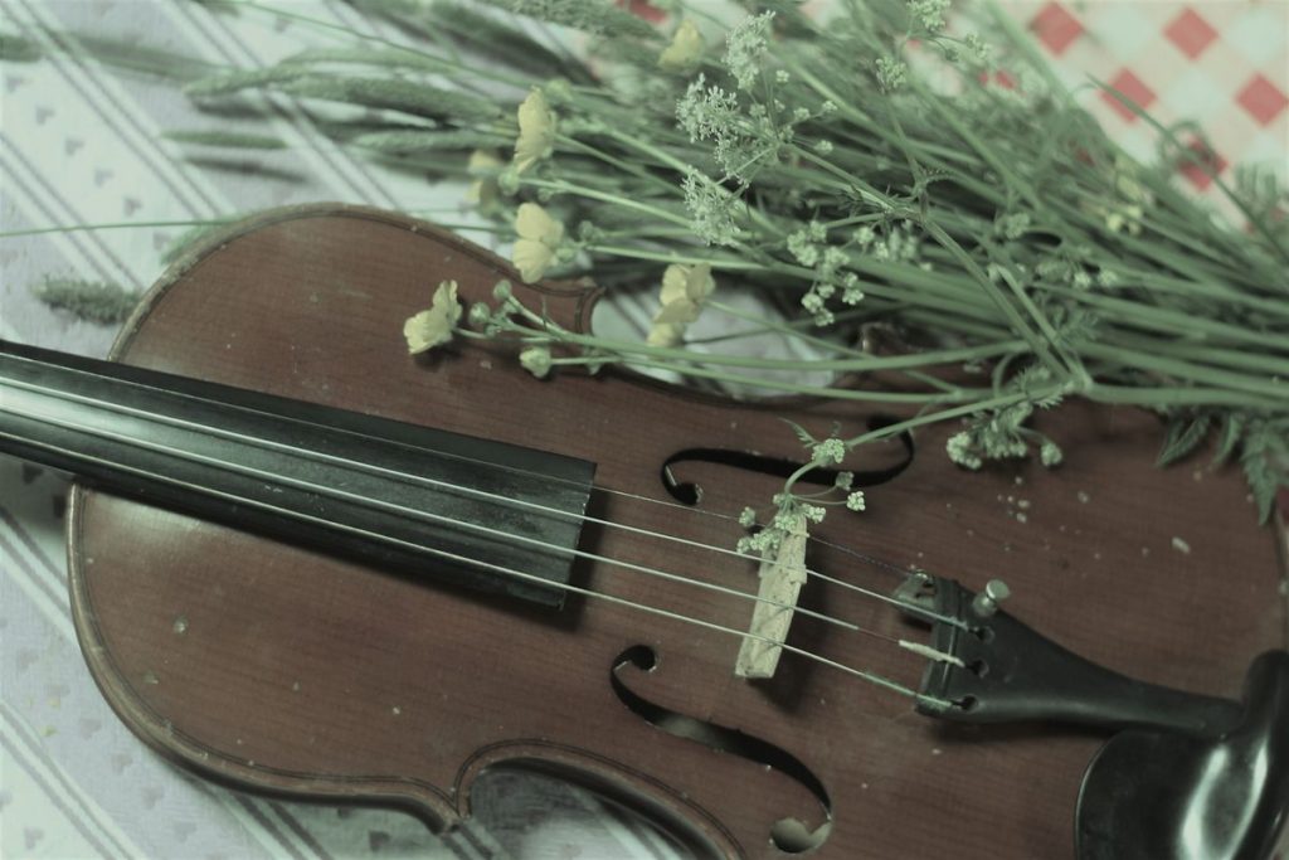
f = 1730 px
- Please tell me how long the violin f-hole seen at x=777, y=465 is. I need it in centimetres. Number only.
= 6.6
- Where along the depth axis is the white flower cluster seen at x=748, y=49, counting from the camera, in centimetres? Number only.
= 39.9
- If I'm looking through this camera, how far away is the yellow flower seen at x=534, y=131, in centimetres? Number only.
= 43.6
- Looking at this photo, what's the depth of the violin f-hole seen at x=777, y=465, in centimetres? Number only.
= 45.4
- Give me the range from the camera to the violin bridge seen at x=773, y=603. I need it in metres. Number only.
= 0.428
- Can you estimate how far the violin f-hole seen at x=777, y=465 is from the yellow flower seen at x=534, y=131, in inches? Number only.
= 4.2
